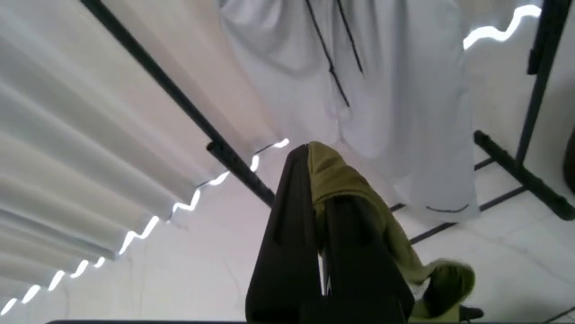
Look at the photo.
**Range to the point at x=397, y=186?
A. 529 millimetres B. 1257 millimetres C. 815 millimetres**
C.

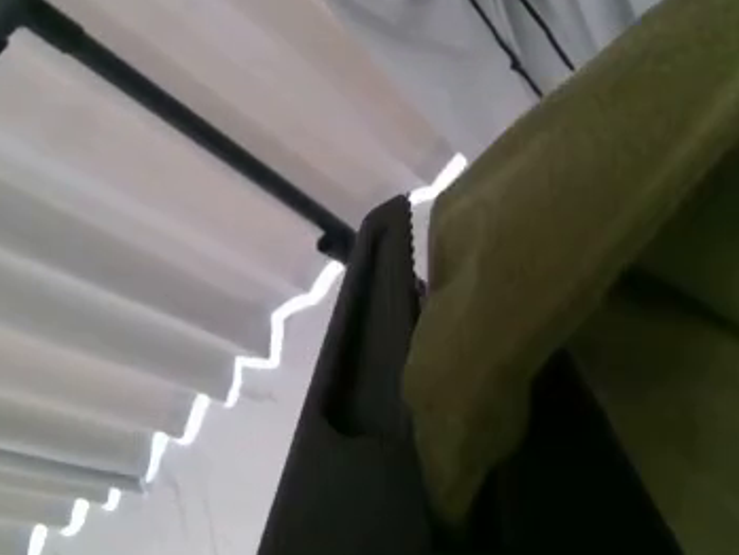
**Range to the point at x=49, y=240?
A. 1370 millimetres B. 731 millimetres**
A.

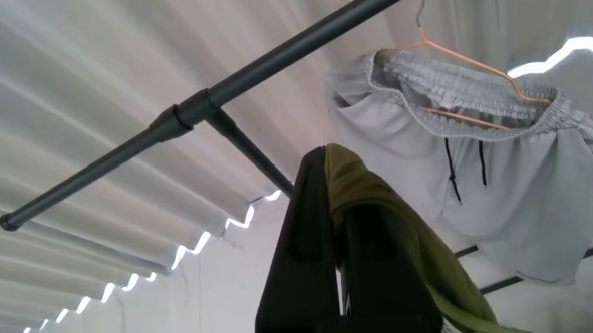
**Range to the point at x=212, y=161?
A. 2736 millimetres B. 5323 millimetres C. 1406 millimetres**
C.

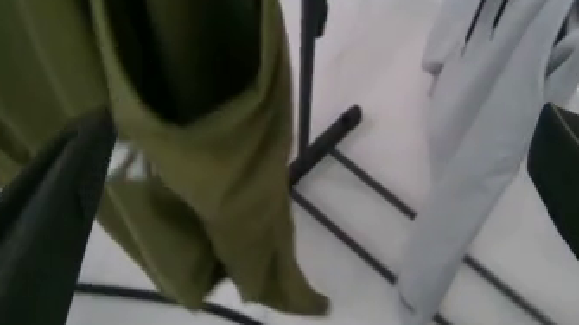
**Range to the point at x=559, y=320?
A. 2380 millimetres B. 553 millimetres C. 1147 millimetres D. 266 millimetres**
C.

